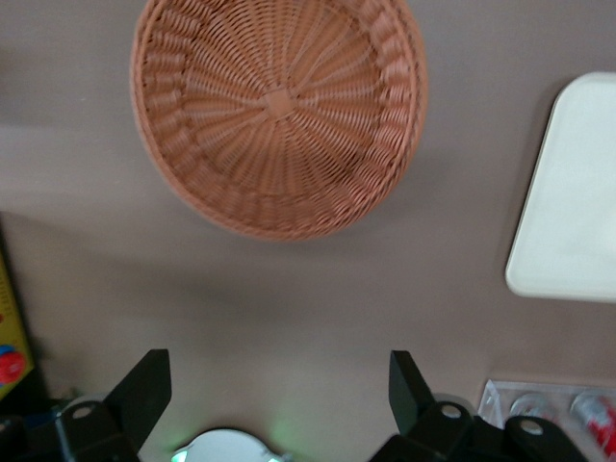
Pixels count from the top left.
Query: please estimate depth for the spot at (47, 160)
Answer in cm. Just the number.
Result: 46.3
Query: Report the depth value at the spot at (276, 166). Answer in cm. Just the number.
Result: 44.0
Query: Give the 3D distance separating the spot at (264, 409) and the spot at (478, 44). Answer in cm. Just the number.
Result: 59.1
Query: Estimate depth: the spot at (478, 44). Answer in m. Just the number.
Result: 0.389
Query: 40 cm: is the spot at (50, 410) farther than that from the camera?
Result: Yep.
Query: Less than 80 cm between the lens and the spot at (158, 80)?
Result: Yep.
